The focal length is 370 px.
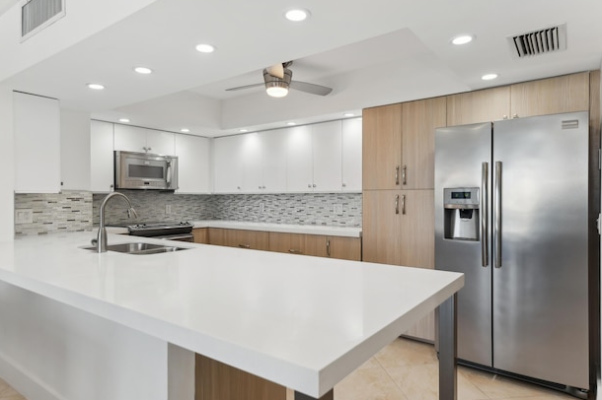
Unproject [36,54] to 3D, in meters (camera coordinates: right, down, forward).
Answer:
(-1.64, -0.90, 2.33)

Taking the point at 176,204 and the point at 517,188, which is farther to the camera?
the point at 176,204

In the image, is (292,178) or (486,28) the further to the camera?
(292,178)

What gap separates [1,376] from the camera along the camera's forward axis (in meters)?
2.58

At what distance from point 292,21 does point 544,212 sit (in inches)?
77.7

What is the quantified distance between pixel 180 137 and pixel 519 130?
3.95m

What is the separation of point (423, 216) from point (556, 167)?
105cm

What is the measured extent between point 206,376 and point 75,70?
2121 mm

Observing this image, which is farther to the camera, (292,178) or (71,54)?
(292,178)

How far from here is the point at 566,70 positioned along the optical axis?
2.45 meters

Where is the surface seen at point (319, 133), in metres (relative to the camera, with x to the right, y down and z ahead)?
(0.21, -0.75, 4.19)

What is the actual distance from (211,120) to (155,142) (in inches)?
29.5

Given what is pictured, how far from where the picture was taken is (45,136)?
10.0ft

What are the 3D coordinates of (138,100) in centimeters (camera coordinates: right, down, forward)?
(-141, -86, 325)

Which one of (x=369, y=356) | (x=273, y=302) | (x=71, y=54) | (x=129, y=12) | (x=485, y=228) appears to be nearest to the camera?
(x=369, y=356)

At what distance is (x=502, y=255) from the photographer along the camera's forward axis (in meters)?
2.56

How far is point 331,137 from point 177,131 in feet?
6.89

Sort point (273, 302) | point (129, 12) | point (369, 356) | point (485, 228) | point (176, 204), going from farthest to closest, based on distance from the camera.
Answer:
point (176, 204)
point (485, 228)
point (129, 12)
point (273, 302)
point (369, 356)

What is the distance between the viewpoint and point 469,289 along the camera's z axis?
2.68 metres

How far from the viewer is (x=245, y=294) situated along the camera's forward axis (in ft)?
4.22

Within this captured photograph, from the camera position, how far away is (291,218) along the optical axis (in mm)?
4843

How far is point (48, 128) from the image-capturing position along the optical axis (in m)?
3.08

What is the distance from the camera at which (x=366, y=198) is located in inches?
138
